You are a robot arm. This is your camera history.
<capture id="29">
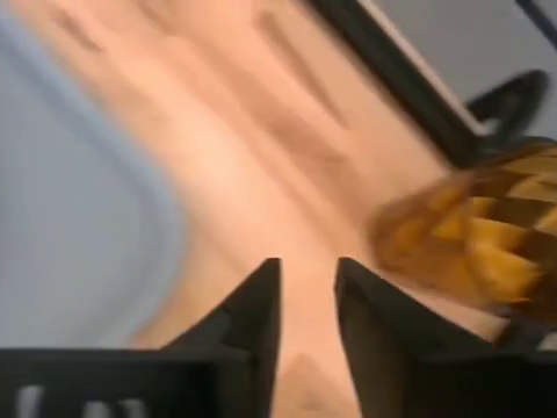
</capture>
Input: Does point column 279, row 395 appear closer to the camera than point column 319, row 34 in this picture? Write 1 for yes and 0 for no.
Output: 1
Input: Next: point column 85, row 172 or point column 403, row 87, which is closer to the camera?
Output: Point column 85, row 172
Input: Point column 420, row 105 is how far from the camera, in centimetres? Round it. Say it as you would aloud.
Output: Twenty-nine centimetres
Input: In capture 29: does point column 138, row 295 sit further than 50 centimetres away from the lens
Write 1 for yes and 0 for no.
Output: 0
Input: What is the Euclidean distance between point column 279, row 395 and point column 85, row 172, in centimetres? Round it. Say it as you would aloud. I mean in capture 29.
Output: Eighteen centimetres
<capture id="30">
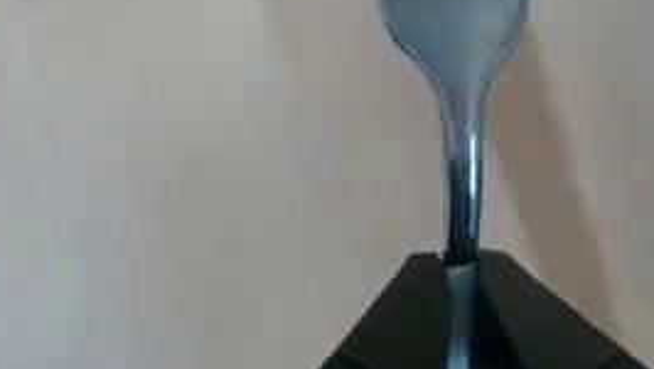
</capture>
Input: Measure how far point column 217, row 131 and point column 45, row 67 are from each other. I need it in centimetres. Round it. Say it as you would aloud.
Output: Three centimetres
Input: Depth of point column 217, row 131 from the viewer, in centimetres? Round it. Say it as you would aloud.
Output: Twelve centimetres
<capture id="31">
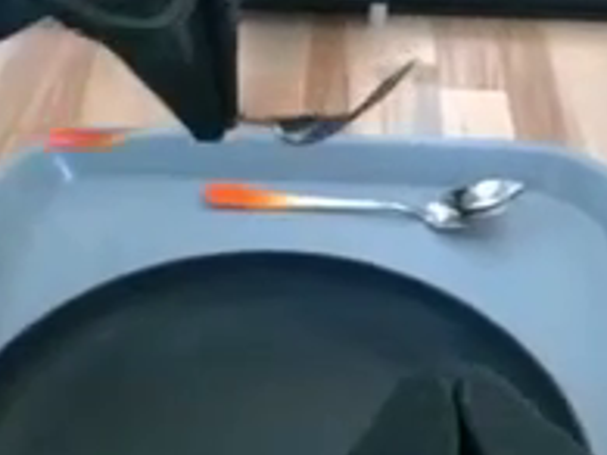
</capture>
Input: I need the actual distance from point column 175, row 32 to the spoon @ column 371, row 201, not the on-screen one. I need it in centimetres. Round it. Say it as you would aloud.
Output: Twenty-seven centimetres
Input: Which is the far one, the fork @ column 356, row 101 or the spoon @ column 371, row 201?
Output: The fork
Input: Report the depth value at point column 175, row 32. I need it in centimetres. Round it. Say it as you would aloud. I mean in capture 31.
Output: Thirty-one centimetres
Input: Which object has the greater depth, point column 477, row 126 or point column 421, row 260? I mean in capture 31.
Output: Point column 477, row 126
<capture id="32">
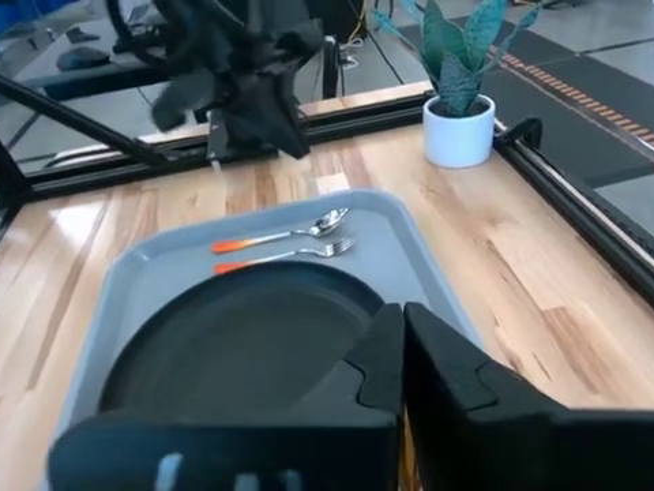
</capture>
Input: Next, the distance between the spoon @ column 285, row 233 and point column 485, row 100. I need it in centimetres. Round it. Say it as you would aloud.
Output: Thirty-four centimetres
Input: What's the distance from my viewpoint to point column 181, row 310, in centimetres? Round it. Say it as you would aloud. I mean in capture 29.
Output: Twenty-three centimetres
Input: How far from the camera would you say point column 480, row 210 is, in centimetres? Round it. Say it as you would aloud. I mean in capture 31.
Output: Fifty-five centimetres
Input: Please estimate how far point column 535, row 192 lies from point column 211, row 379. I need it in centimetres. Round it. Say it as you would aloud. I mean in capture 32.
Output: Forty-four centimetres
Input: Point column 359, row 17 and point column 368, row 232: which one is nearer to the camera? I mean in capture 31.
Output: Point column 368, row 232
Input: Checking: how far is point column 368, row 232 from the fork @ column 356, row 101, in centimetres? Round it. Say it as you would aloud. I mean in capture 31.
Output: Fourteen centimetres
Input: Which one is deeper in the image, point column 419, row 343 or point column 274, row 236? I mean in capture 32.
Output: Point column 274, row 236
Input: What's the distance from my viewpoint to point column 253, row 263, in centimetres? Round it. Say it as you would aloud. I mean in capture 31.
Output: Forty-six centimetres
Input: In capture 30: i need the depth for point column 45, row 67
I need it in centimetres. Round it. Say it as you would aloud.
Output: Thirteen centimetres
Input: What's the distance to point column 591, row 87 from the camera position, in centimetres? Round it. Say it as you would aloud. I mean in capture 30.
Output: Ten centimetres
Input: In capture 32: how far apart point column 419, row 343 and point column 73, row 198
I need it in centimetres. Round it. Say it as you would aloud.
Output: Seventy-six centimetres
